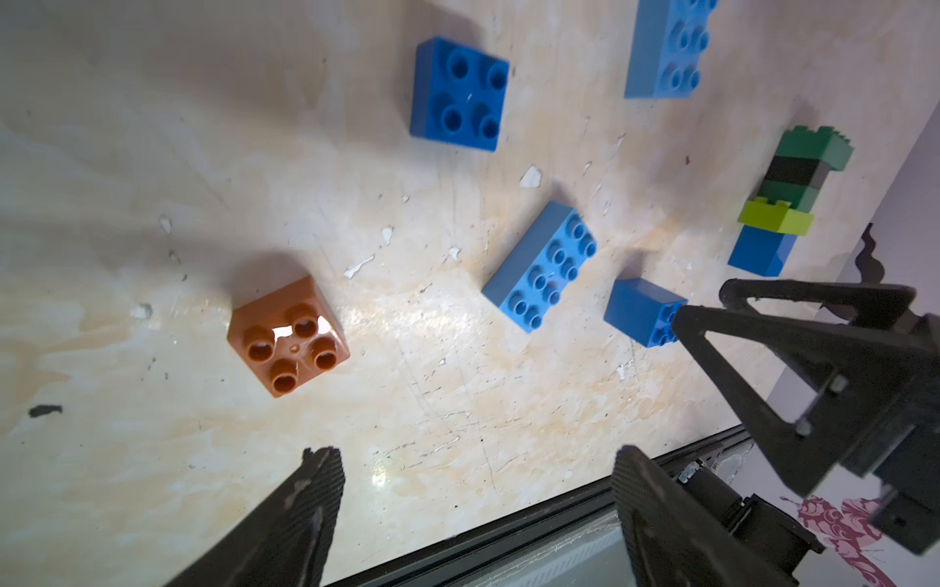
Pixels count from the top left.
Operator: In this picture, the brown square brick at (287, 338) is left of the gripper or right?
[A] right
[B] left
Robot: [B] left
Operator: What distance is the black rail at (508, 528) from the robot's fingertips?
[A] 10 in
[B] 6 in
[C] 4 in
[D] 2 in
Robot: [A] 10 in
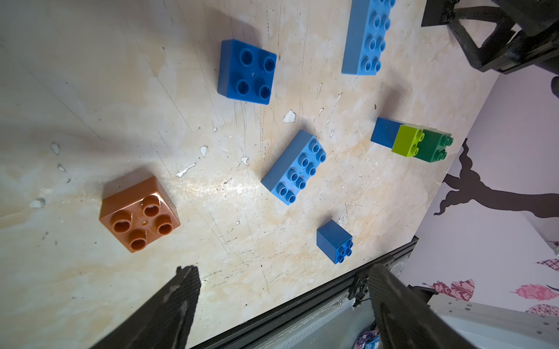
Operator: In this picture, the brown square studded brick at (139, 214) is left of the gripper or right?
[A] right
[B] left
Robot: [B] left
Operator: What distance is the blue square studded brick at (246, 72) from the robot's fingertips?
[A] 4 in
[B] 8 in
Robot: [A] 4 in
